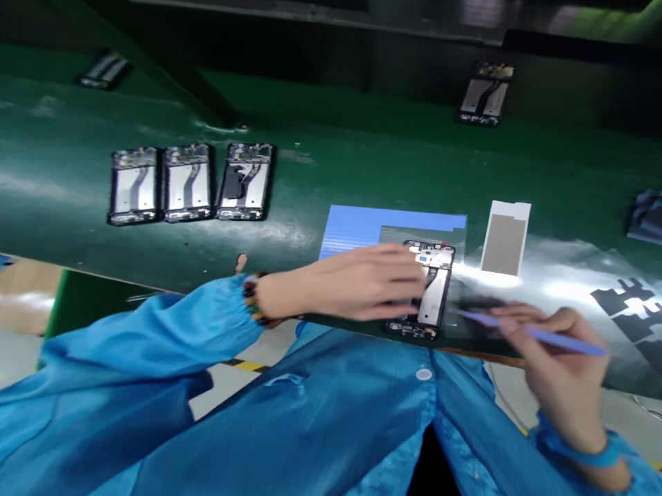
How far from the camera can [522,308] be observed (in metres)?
0.19

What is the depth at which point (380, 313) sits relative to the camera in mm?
219

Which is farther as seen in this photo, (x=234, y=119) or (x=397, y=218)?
(x=234, y=119)

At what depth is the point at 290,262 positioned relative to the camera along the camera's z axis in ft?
1.10

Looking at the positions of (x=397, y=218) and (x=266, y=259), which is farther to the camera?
(x=266, y=259)

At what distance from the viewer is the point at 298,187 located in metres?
0.35

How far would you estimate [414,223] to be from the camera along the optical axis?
293mm

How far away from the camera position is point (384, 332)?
0.28 m

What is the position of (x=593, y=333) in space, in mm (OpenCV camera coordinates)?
(228, 101, 138)

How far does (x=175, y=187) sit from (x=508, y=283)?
0.54 metres

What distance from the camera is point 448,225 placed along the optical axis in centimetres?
28.0

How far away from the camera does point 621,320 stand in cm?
19.4

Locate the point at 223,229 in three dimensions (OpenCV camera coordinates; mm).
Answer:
(-155, -38, 376)

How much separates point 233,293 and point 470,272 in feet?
0.93

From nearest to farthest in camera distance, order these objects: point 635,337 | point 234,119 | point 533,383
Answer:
point 533,383, point 635,337, point 234,119

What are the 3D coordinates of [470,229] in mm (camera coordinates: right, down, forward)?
(198, -35, 269)

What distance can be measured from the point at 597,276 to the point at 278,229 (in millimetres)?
463

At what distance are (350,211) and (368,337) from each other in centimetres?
26.2

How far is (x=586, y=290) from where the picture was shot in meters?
0.21

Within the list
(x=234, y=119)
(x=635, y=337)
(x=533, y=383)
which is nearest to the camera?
(x=533, y=383)

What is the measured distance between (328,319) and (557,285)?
0.32 meters

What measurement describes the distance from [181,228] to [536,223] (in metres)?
0.53

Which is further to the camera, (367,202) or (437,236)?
(367,202)
